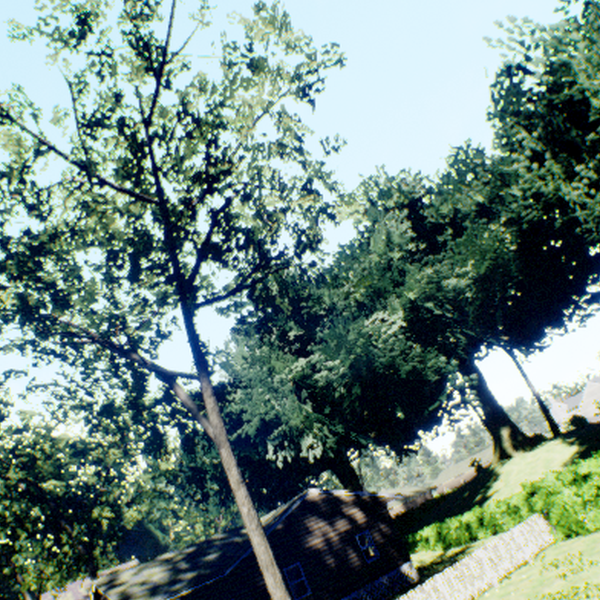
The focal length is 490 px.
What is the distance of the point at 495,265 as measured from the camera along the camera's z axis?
1484 inches

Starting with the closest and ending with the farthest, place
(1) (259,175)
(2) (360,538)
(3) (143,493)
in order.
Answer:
(1) (259,175)
(2) (360,538)
(3) (143,493)

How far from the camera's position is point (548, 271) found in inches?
1630

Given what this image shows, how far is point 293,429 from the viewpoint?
32.3m

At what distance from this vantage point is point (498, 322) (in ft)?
151

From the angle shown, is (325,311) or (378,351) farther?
(325,311)

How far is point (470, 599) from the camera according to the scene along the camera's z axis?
1655 centimetres

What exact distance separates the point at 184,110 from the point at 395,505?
221ft

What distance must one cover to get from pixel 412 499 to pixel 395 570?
51.3m

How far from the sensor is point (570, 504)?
65.2 ft

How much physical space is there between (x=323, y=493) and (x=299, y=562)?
3972 mm

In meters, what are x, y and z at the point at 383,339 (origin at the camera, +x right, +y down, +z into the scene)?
(5.34, 2.63, 31.65)

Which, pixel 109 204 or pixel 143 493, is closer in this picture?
pixel 109 204

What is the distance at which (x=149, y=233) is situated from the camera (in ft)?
52.9

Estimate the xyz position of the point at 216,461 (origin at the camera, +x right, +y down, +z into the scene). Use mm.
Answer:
(-6905, 13410, 39089)

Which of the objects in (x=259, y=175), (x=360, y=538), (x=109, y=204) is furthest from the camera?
(x=360, y=538)

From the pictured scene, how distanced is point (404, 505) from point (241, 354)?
4421 cm

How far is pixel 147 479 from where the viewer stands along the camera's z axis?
39.4 metres

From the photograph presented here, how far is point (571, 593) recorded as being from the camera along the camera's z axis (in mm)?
12941

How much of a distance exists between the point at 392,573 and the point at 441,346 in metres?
20.5

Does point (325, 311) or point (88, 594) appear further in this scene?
point (88, 594)

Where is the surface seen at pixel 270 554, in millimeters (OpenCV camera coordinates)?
(-994, 8482, 15470)

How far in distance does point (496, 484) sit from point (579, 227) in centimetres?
2451
